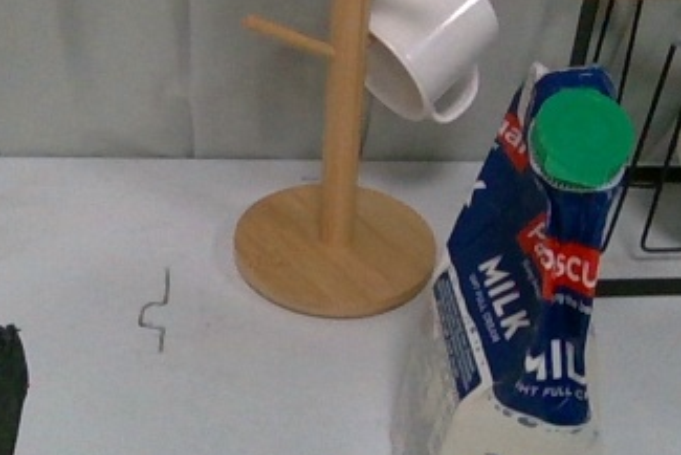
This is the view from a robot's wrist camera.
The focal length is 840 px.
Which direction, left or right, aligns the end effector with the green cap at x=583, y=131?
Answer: Right
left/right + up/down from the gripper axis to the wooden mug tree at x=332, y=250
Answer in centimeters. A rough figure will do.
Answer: 3 cm right, then 24 cm down
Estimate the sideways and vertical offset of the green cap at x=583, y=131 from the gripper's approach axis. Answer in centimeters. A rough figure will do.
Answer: 9 cm right, then 5 cm down
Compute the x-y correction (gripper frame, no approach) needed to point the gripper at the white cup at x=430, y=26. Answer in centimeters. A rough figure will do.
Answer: 8 cm right, then 10 cm down
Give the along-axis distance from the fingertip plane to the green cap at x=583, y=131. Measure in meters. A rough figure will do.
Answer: Approx. 0.15 m
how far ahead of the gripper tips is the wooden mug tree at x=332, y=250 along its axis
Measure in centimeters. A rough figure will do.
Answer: Approx. 34 cm
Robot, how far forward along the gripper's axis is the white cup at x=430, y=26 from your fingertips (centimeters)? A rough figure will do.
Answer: Approx. 35 cm
